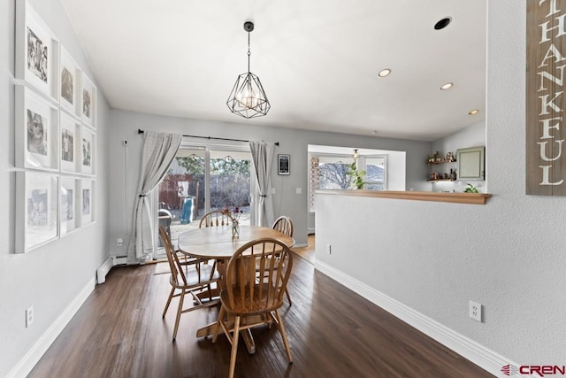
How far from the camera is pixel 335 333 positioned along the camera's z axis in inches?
78.5

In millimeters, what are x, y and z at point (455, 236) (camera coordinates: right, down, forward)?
(1312, 362, 1832)

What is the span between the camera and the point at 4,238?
4.40ft

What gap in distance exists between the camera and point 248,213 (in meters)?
4.68

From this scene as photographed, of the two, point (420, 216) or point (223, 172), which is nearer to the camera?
point (420, 216)

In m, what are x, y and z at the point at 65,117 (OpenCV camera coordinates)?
(-1.84, -0.61, 2.05)

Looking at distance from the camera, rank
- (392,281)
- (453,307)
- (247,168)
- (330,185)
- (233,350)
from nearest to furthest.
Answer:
(233,350)
(453,307)
(392,281)
(247,168)
(330,185)

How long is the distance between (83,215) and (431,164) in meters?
7.12

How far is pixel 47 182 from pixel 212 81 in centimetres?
216

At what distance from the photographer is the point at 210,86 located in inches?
130

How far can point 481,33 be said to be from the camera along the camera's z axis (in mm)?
2727

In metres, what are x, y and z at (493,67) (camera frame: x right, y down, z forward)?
(1.40, -0.81, 1.60)

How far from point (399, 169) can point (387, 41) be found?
424 cm

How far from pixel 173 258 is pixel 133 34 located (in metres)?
2.23

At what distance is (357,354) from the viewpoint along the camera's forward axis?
1.75m

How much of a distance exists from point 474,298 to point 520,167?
94 cm

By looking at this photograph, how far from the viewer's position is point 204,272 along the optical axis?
2.21 m

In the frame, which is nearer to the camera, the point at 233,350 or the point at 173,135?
the point at 233,350

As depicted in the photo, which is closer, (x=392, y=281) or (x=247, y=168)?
(x=392, y=281)

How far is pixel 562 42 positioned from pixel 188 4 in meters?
2.59

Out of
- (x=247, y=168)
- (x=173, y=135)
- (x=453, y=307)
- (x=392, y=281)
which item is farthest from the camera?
(x=247, y=168)

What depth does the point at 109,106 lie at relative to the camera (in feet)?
11.8

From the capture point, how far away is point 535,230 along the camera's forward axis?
55.3 inches
